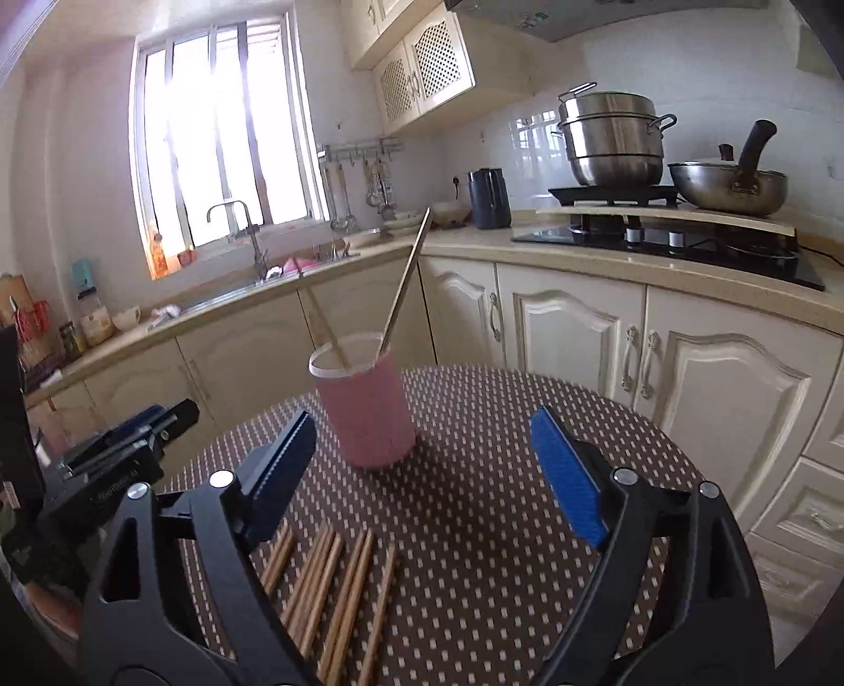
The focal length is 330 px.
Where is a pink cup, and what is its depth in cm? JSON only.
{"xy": [364, 401], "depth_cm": 27.5}
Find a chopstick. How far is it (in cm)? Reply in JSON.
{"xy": [367, 558], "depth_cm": 20.0}
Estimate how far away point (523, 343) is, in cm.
83.5
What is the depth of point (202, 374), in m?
0.85
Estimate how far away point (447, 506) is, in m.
0.24
